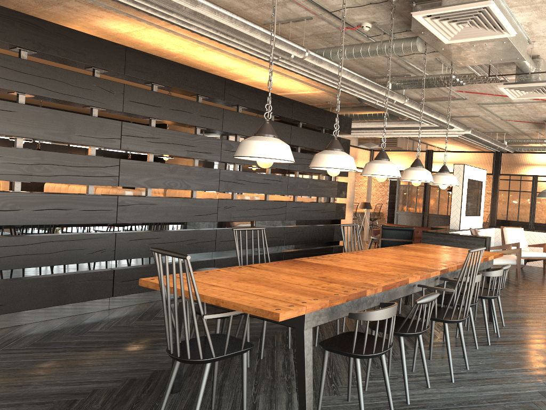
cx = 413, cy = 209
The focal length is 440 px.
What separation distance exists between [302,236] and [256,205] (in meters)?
1.10

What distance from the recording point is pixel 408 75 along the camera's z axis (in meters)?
6.19

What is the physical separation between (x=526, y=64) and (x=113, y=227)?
470 centimetres

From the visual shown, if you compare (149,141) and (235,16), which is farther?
(149,141)

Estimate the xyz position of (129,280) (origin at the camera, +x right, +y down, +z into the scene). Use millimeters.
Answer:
(-3059, 764, 4776)

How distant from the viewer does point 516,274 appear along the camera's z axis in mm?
8852

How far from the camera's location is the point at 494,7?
9.90 ft

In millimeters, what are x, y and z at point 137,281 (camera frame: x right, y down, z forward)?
(-3017, 783, 4856)

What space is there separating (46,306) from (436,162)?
937 cm

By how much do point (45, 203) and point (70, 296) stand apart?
0.93m

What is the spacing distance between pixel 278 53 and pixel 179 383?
3038 millimetres

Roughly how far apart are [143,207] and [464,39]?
12.6ft

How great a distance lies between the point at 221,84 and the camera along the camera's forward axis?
559 centimetres

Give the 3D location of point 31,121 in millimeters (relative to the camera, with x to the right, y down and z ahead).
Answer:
(-3384, -778, 3927)

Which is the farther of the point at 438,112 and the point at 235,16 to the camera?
the point at 438,112

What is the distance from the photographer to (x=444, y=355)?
13.1ft

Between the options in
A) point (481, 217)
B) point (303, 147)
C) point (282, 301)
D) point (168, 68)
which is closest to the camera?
point (282, 301)

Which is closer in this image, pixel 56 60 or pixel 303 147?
pixel 56 60

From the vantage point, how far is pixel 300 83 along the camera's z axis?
7115mm

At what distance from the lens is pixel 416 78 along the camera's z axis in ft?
18.5

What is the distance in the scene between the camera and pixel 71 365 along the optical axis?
10.6 ft

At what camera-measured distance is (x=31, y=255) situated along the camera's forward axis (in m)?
4.00

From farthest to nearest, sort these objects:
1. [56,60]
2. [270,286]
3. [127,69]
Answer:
[127,69], [56,60], [270,286]
